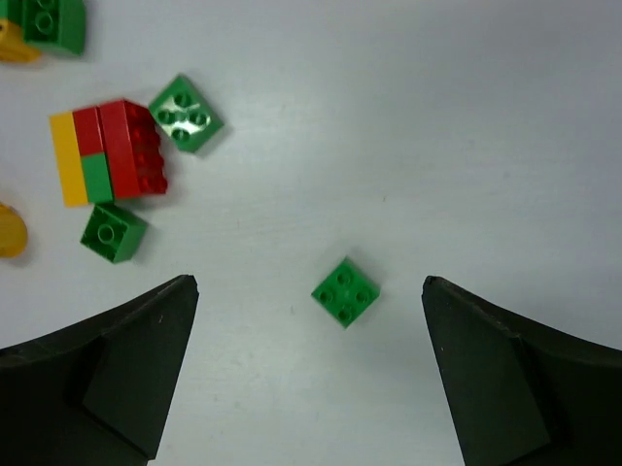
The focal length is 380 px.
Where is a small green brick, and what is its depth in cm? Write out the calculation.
Location: (113, 233)
Endpoints: (103, 256), (123, 210)
Apparent span = sqrt((123 - 103)**2 + (256 - 210)**2) = 50 px
Physical span ~ 3.5 cm
Distance = focal length * physical span / apparent span = 380 * 3.5 / 50 = 26.6 cm
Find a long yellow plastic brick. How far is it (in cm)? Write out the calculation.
Location: (61, 123)
Endpoints: (60, 113), (77, 205)
Apparent span = sqrt((77 - 60)**2 + (205 - 113)**2) = 94 px
Physical span ~ 6.2 cm
Distance = focal length * physical span / apparent span = 380 * 6.2 / 94 = 25.1 cm
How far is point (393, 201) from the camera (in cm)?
24.6
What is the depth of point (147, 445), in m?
0.11
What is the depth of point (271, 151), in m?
0.26
